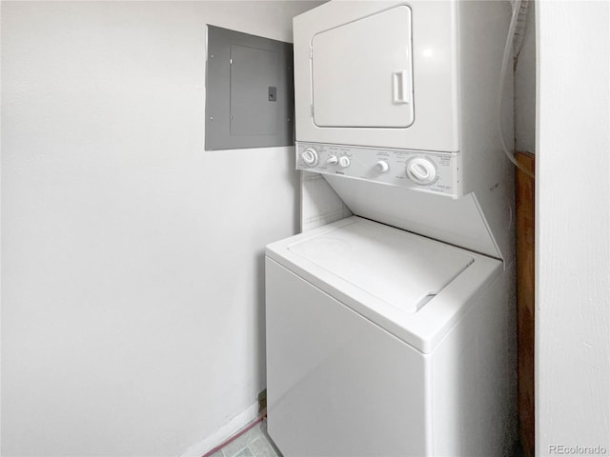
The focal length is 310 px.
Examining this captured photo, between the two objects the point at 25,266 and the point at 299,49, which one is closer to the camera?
the point at 25,266

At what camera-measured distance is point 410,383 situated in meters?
1.20

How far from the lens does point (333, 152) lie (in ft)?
5.68

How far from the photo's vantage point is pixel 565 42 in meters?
0.77

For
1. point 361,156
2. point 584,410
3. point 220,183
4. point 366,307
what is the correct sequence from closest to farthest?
point 584,410 < point 366,307 < point 361,156 < point 220,183

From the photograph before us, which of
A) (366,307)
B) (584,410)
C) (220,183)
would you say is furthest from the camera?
(220,183)

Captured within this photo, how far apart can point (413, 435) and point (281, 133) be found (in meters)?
1.82

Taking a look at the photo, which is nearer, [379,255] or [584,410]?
[584,410]

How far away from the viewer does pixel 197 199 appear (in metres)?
1.85

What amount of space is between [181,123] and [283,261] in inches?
37.2

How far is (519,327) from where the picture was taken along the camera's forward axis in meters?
1.89

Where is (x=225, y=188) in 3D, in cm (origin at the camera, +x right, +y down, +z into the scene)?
(-50, -25, 196)

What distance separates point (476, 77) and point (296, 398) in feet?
6.24

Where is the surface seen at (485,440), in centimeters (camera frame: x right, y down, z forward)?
(92, 108, 159)

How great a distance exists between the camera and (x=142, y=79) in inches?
61.0

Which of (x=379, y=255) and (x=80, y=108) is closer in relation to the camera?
(x=80, y=108)

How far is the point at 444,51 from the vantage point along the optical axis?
121 centimetres

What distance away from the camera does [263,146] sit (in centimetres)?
207

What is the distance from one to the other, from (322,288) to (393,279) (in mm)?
350

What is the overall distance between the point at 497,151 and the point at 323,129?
90 centimetres

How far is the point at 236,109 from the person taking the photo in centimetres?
189

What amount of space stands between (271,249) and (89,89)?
118 cm

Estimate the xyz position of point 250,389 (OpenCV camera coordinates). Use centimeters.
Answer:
(-41, 120, 232)
